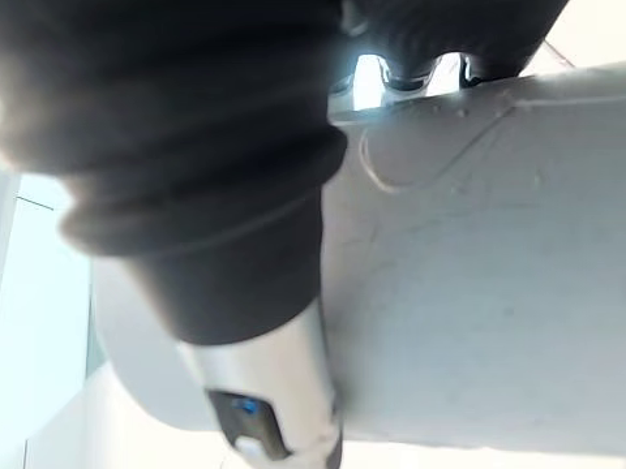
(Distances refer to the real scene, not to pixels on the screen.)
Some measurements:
Measured point to point, the spot at [227, 56] and the spot at [369, 143] are 4.4 centimeters apart.
Relative to the camera, the spot at [227, 56] sits at a depth of 4.7 centimeters.
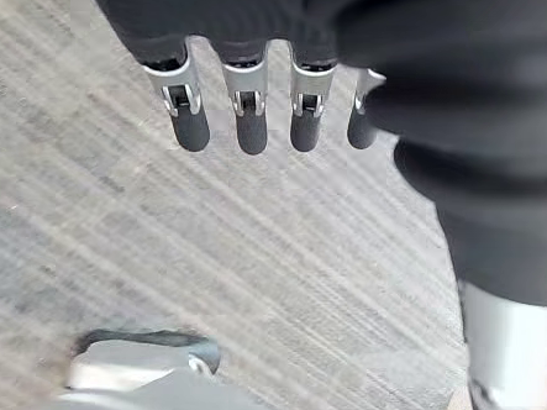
Measured point to point, the spot at [467, 157] and the spot at [535, 73] are 1.9 centimeters apart.
Relative to the camera, the spot at [243, 124] sits at a depth of 20.5 centimeters.
